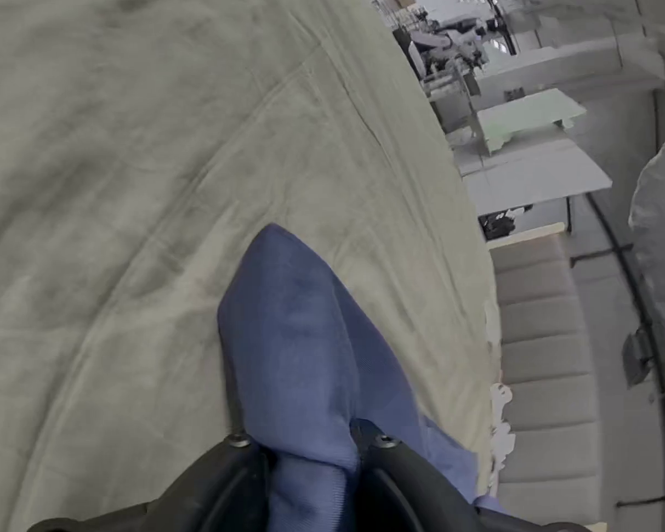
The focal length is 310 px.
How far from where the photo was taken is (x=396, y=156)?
1.065ft

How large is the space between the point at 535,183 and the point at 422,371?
10.581 ft

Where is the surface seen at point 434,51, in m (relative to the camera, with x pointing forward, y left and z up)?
(3.221, -1.302, 2.701)

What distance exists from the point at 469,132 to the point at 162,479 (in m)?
4.729

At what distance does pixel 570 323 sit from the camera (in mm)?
882

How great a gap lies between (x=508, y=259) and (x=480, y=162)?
2852 mm

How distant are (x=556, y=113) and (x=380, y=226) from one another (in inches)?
174.66

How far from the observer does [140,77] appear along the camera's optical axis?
0.083 m

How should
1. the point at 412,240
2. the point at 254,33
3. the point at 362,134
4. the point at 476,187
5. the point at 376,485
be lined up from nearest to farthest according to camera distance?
1. the point at 376,485
2. the point at 254,33
3. the point at 362,134
4. the point at 412,240
5. the point at 476,187

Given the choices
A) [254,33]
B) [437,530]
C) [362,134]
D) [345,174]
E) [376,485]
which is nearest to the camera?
[437,530]

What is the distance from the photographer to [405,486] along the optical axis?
6.3 cm

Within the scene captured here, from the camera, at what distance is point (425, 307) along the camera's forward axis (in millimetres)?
296

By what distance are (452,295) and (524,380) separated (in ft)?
2.392

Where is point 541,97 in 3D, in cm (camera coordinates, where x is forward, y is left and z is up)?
(342.0, -299.5, 243.0)

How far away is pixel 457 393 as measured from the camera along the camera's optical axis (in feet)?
1.222

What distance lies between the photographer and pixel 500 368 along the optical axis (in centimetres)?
93.5

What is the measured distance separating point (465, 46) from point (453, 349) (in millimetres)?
4028

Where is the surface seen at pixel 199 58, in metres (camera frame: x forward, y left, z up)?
(0.109, 0.056, 0.091)

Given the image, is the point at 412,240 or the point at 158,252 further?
the point at 412,240

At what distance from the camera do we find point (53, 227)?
54 mm

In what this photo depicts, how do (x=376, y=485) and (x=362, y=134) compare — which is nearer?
(x=376, y=485)

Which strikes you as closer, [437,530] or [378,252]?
[437,530]

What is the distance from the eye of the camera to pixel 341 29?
0.298 m
